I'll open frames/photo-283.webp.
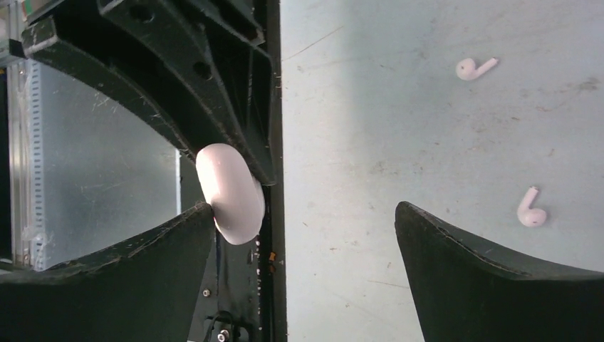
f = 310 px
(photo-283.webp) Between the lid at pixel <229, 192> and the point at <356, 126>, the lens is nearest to the lid at pixel <229, 192>.
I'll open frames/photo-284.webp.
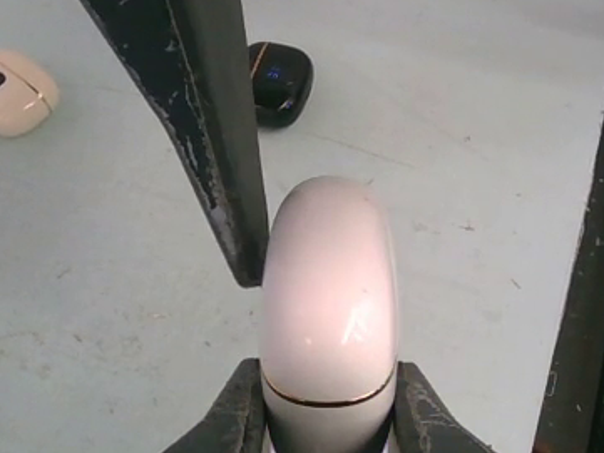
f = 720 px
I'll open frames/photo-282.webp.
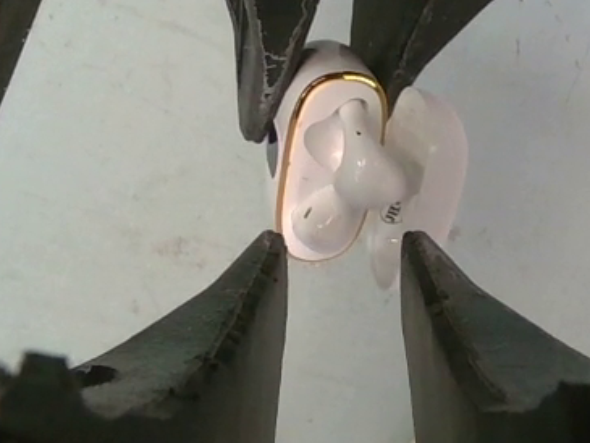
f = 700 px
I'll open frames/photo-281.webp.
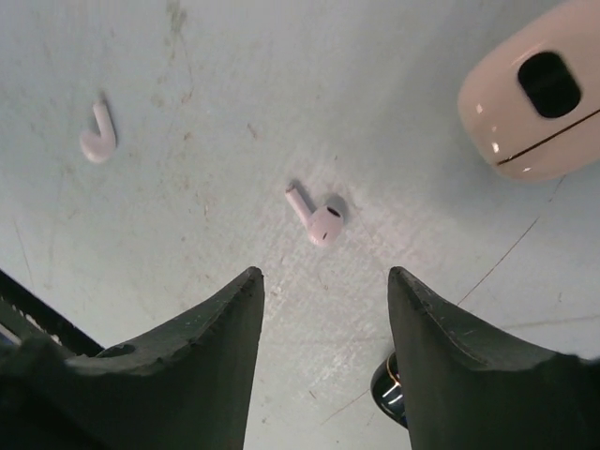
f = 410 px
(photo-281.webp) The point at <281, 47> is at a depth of 15.9 centimeters.
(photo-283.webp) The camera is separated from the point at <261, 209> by 17.4 centimeters.
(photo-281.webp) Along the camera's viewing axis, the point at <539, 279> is 15.7 centimeters out.
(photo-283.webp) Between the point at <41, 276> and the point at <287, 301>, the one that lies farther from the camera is the point at <287, 301>.
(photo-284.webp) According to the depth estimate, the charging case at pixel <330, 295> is 11.2 centimeters from the camera.
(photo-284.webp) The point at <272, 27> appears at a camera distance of 45.5 centimeters.
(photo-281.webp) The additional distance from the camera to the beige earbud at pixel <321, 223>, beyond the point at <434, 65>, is 3.8 centimeters.
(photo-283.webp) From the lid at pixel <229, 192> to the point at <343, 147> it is 17.7 centimeters.
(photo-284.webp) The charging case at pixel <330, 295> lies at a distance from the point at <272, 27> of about 36.8 centimeters.
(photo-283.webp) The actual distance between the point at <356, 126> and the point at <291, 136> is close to 7.3 centimeters.
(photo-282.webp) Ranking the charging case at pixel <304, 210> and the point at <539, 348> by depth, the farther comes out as the charging case at pixel <304, 210>.
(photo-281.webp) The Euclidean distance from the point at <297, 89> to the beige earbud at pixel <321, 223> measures 5.7 centimeters.
